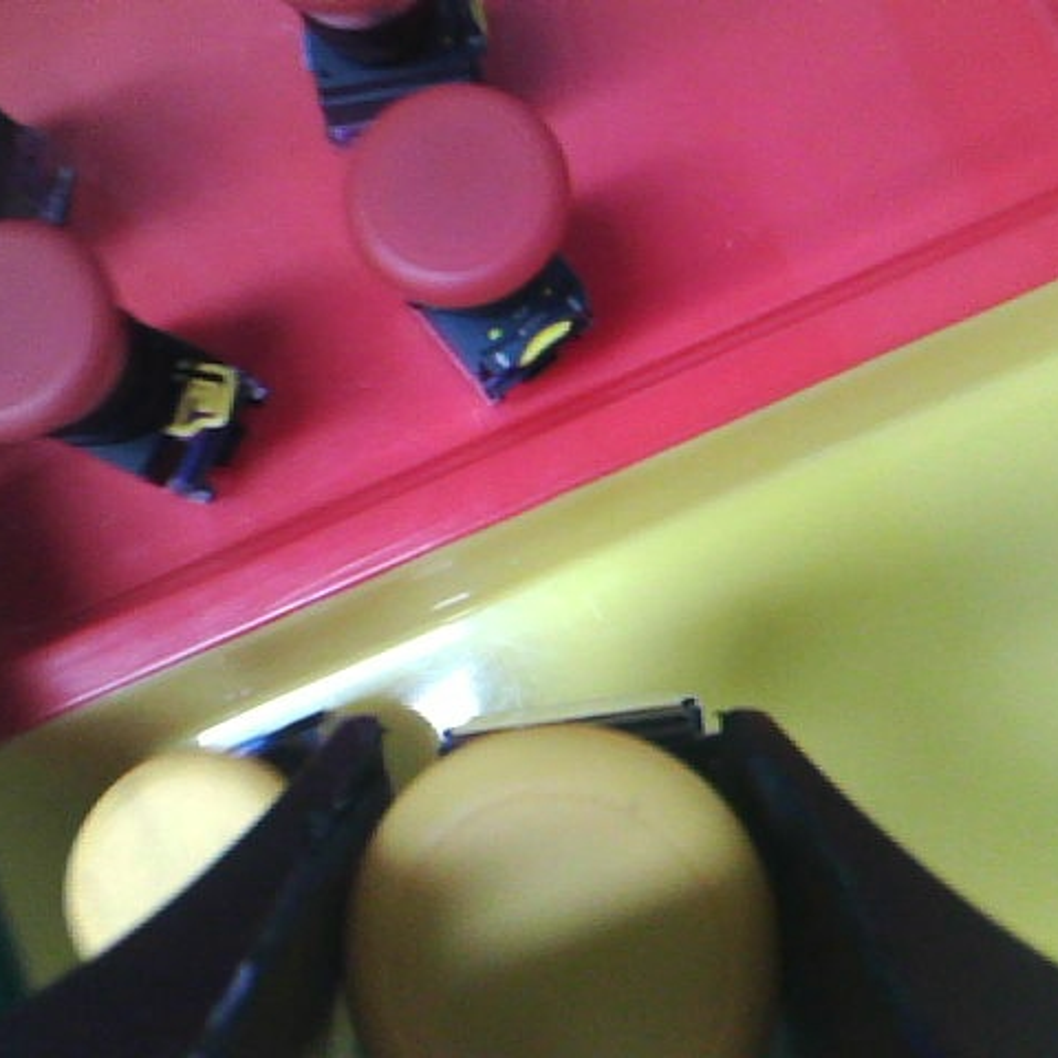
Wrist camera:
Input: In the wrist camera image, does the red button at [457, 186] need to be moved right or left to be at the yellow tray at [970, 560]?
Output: right
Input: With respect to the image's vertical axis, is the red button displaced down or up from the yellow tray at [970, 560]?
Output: up
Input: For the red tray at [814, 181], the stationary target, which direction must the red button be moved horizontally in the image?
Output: right
